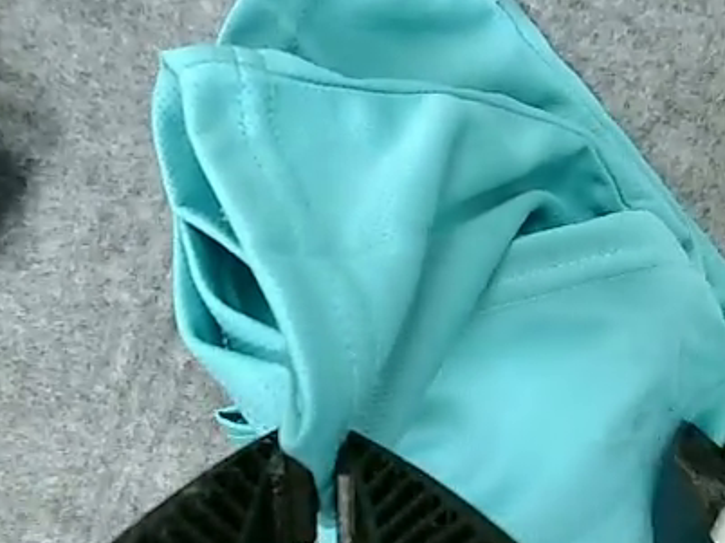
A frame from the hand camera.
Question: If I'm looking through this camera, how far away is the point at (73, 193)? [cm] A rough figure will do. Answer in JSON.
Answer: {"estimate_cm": 22}

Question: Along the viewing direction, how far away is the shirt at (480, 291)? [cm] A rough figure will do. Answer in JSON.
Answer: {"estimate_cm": 17}

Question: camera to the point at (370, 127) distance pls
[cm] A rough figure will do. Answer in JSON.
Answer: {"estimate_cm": 16}

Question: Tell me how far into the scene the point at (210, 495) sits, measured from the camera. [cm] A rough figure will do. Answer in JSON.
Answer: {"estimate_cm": 11}

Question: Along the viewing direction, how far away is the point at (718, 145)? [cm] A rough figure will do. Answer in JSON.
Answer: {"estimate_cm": 22}

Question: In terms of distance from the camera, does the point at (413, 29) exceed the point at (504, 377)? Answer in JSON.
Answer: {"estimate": true}

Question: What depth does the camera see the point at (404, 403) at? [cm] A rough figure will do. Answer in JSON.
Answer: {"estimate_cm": 16}

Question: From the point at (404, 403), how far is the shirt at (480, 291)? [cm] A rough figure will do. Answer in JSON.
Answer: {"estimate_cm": 3}

